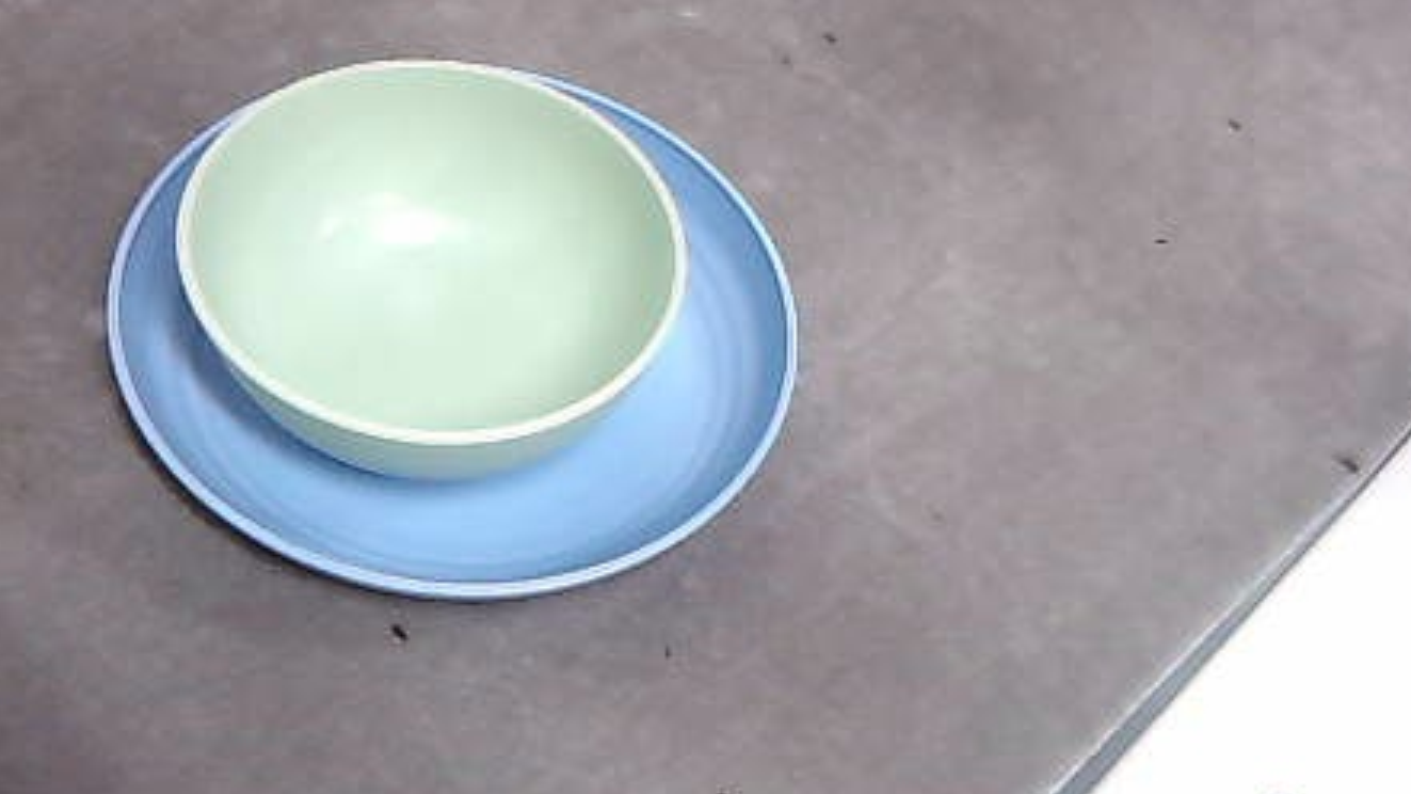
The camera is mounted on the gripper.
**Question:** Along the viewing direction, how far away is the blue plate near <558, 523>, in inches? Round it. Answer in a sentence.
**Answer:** The blue plate near <558, 523> lies at roughly 17 in from the camera.

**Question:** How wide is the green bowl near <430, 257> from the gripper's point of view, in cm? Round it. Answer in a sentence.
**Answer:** Measured across, the green bowl near <430, 257> comes to 14 cm.

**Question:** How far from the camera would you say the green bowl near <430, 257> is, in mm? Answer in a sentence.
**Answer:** The green bowl near <430, 257> is at a depth of 465 mm.

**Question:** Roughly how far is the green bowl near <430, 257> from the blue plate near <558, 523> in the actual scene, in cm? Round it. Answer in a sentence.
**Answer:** Taking depth into account, the green bowl near <430, 257> and the blue plate near <558, 523> are 11 cm apart.

